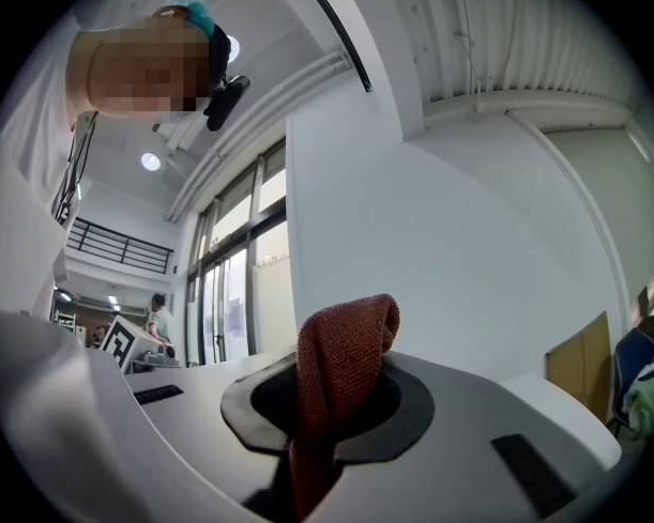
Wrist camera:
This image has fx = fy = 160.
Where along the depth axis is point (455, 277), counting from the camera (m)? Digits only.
0.694

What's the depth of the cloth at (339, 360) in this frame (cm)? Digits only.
6.0

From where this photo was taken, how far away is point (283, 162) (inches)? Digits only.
99.6

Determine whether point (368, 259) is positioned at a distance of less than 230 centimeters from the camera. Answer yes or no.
yes

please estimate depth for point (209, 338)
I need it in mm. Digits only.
2165

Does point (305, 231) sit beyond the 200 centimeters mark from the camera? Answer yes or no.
no

